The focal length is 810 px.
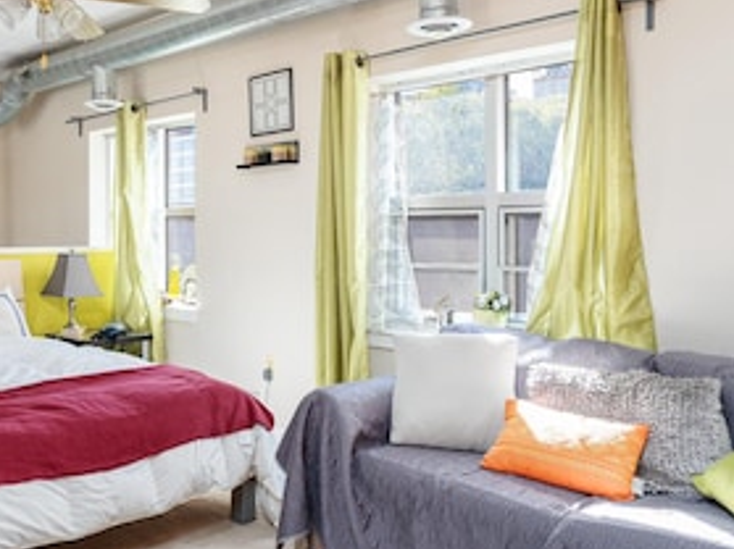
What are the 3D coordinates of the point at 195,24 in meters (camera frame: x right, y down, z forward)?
(-0.96, -1.40, 4.32)

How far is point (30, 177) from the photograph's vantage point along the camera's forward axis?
6.46m

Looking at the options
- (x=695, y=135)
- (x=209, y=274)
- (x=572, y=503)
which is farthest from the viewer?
(x=209, y=274)

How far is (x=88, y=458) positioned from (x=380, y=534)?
1072 millimetres

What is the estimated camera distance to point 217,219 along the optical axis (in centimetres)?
495

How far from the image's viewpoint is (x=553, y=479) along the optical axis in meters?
2.81

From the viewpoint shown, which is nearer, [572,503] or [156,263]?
[572,503]

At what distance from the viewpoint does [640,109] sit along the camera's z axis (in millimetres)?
3270

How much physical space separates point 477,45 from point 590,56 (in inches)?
23.1

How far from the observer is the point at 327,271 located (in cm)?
415

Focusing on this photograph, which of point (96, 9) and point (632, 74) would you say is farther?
point (96, 9)

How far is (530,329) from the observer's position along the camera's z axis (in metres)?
3.58

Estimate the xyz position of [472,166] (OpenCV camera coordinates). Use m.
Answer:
(0.49, -0.53, 4.02)

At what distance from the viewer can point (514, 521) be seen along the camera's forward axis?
8.62ft

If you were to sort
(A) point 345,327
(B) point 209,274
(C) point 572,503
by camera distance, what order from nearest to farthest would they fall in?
1. (C) point 572,503
2. (A) point 345,327
3. (B) point 209,274

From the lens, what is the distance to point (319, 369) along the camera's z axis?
13.9ft

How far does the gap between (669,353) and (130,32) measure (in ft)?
11.5

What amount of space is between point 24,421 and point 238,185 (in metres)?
2.23

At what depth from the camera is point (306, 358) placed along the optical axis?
450cm

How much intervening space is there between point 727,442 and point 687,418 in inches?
4.8

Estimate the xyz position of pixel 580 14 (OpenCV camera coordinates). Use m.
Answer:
(0.82, -1.04, 3.28)

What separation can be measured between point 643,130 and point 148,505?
237 cm
